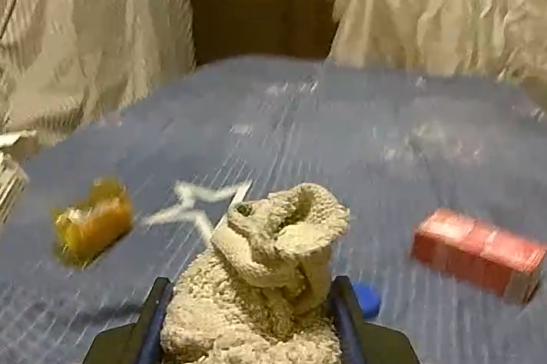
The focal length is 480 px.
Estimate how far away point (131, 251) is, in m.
0.42
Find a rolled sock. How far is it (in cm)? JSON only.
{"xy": [260, 338], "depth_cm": 9.4}
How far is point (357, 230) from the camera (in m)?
0.46
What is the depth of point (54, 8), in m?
1.33
